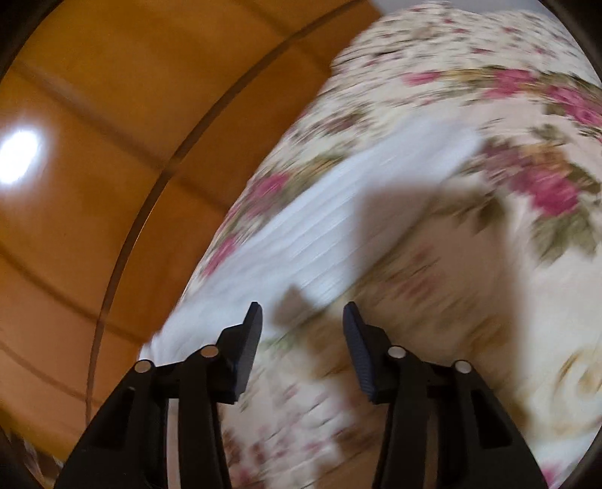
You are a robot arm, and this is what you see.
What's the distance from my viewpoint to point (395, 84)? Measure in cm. 21 centimeters
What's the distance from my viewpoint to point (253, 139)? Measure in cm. 41 centimeters
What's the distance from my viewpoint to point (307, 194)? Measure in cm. 21 centimeters
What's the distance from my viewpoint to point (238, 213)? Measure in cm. 32 centimeters
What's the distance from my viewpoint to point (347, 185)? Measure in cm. 18 centimeters
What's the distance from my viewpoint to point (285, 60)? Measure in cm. 36 centimeters
